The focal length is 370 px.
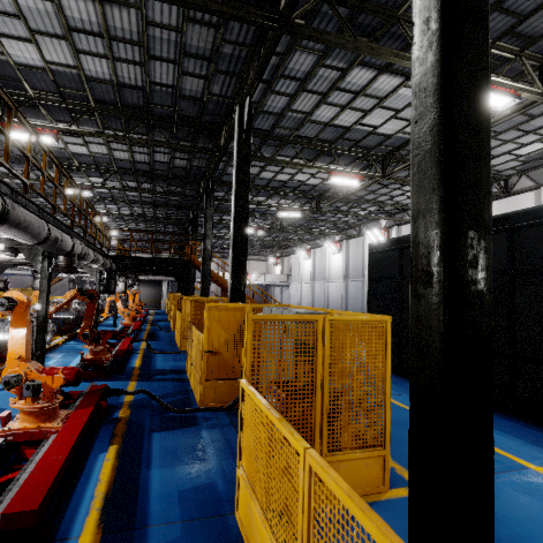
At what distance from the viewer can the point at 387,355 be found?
4863mm

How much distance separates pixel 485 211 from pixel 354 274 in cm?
3223

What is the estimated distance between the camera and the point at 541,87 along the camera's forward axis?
9.73 metres

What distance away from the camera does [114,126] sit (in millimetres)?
15323

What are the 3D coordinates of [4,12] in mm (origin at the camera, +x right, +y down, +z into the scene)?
(-6539, -6373, 9139)

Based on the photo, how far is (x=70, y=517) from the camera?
411cm

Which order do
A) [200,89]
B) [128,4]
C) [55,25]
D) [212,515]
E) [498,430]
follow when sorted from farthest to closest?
[200,89] → [55,25] → [128,4] → [498,430] → [212,515]

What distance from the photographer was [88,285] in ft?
123

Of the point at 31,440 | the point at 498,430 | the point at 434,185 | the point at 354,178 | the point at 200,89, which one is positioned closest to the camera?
the point at 434,185

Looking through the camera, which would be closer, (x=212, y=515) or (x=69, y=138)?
(x=212, y=515)

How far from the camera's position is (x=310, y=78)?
36.8 feet

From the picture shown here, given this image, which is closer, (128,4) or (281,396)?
(281,396)

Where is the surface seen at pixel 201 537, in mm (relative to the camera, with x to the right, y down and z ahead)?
(-707, 2705, 3806)

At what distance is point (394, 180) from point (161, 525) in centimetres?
1647

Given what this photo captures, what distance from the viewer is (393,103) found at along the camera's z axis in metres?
12.5

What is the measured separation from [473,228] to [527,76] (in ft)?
36.7

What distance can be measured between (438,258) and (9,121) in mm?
7005

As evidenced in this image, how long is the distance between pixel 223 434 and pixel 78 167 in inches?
741

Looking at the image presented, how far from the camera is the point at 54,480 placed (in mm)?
3743

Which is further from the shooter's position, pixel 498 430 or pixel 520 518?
pixel 498 430

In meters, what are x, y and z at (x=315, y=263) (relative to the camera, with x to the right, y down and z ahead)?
(5.23, -1.00, 43.22)

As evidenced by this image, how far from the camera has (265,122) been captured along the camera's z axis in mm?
14416

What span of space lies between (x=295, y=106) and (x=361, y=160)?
4996mm
